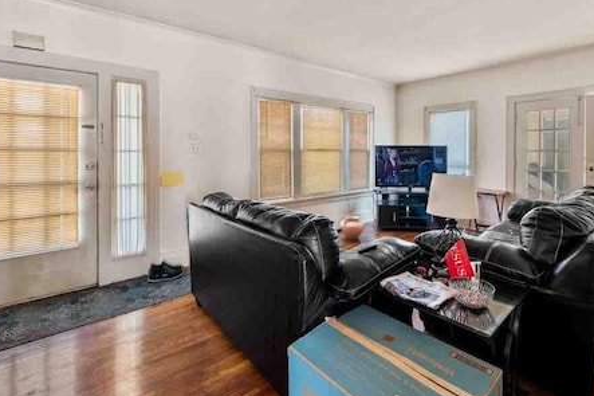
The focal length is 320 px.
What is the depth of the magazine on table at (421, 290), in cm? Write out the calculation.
Edges: (384, 278), (449, 299)
Physical span ≈ 32.1 cm
Apparent span = √((449 - 384)² + (299 - 278)²) = 68 px
Depth = focal length × physical span / apparent span = 320 × 32.1 / 68 = 151.1 cm
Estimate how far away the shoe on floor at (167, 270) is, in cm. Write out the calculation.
Edges: (148, 272), (183, 270)
Physical span ≈ 33.7 cm
Apparent span = √((183 - 148)² + (272 - 270)²) = 35 px
Depth = focal length × physical span / apparent span = 320 × 33.7 / 35 = 308.1 cm
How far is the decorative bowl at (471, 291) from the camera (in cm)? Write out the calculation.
Edges: (449, 286), (494, 286)
Physical span ≈ 20.6 cm
Apparent span = 494 - 449 = 45 px
Depth = focal length × physical span / apparent span = 320 × 20.6 / 45 = 146.5 cm
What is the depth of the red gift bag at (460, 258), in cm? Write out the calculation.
Edges: (457, 239), (470, 278)
Physical span ≈ 19.6 cm
Apparent span = √((470 - 457)² + (278 - 239)²) = 41 px
Depth = focal length × physical span / apparent span = 320 × 19.6 / 41 = 153.0 cm
